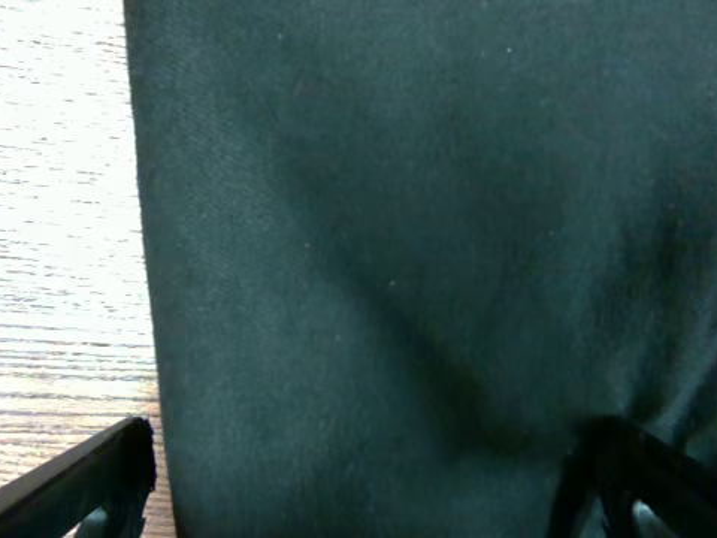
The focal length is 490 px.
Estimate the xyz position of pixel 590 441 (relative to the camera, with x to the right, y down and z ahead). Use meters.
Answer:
(0.055, 0.041, 0.111)

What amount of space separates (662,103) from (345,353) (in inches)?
3.47

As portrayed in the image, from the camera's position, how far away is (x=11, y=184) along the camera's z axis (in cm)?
10.5

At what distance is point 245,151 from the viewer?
0.333ft

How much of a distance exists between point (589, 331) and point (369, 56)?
76mm

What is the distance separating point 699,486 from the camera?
2.55 inches

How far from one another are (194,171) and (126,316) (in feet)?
0.117

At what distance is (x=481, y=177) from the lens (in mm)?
104

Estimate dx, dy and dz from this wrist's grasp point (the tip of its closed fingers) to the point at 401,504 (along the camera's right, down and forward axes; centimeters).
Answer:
(0.7, 2.2, 1.8)

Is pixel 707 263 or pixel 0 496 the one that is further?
pixel 707 263

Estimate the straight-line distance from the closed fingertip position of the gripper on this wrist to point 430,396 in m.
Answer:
0.021

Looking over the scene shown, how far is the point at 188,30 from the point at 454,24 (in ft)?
0.178

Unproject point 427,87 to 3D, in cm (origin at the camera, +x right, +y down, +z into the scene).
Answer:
(1.5, -3.8, 10.0)

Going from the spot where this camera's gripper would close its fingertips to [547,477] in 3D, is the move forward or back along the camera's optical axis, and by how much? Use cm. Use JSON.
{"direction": "forward", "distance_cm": 1.8}

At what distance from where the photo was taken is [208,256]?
10.4cm

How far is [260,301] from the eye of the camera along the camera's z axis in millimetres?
106

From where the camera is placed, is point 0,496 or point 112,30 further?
point 112,30

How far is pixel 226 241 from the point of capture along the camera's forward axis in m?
0.104

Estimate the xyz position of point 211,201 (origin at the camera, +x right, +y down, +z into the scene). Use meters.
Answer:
(-0.031, -0.014, 0.103)

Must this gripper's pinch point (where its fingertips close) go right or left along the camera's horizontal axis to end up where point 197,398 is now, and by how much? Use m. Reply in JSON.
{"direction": "left", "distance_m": 0.038}

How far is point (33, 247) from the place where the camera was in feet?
0.348

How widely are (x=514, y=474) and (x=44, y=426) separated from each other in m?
0.108

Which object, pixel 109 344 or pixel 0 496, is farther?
pixel 109 344

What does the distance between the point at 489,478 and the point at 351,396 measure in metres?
0.039

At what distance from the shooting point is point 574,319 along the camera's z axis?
0.347 feet
